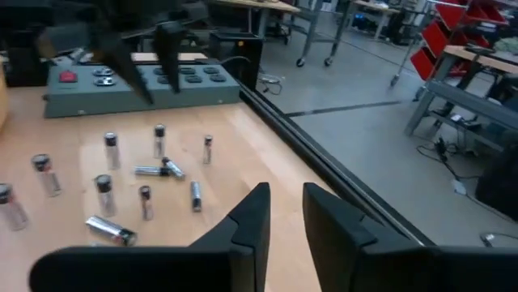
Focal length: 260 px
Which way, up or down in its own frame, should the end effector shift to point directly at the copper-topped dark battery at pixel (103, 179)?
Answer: down
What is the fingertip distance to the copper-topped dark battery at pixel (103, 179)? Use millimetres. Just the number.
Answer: 221
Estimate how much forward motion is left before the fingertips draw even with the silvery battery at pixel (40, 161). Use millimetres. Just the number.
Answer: 144
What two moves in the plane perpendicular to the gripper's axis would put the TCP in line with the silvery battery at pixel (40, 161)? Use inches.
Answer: 9.1 left; 1.9 down
